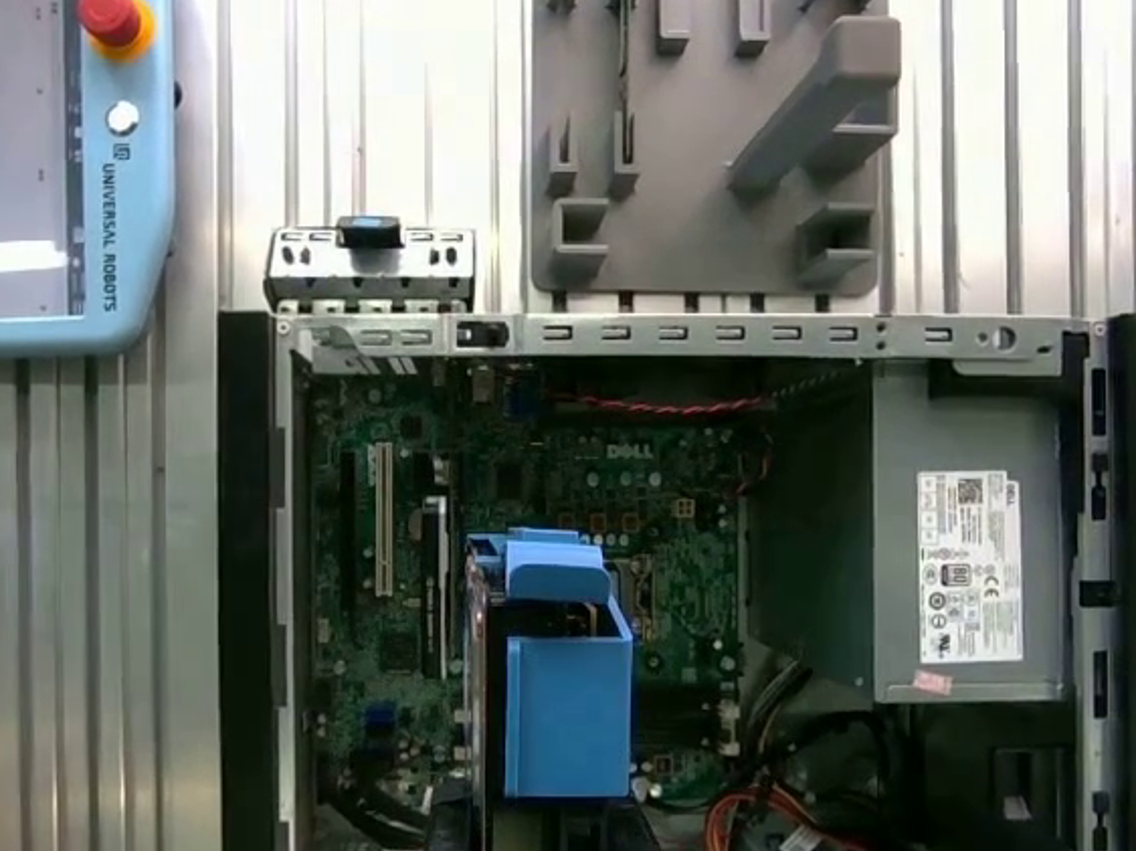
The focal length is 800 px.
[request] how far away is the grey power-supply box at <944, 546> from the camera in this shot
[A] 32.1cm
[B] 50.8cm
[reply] A
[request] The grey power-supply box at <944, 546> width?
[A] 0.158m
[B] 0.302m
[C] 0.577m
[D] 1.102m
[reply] A
